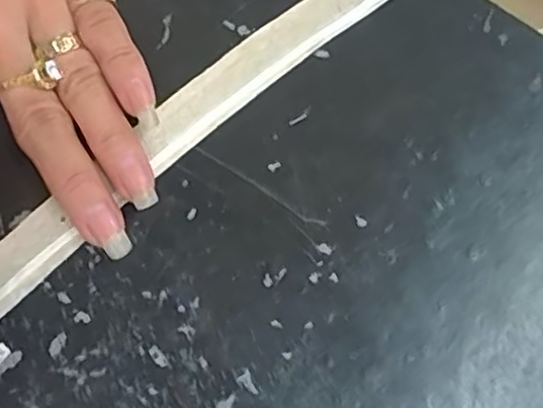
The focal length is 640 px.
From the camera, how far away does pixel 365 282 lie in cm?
20.9

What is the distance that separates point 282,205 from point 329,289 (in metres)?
0.03

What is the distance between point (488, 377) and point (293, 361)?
0.06m

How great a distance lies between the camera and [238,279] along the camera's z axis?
208 millimetres

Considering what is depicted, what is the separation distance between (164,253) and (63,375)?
48mm

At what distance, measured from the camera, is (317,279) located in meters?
0.21

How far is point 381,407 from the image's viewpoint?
7.88 inches

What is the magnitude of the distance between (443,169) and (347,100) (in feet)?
0.13

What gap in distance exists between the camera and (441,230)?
0.704 feet

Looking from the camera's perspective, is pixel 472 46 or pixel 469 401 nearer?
pixel 469 401

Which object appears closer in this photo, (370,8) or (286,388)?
(286,388)

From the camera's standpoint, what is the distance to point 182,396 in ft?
0.65

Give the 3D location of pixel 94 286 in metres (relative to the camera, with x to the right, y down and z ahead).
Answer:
(-0.057, 0.026, 0.207)

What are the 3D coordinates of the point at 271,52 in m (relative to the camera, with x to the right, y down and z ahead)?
(0.000, -0.054, 0.227)

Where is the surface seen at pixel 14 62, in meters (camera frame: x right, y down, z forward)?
(-0.081, -0.045, 0.202)

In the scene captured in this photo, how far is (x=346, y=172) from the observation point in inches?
8.61

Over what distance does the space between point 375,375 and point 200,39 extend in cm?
13.0

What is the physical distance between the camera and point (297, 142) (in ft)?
0.72

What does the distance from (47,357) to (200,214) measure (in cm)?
6.5

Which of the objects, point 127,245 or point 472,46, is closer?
point 127,245

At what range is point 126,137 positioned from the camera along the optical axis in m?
0.21
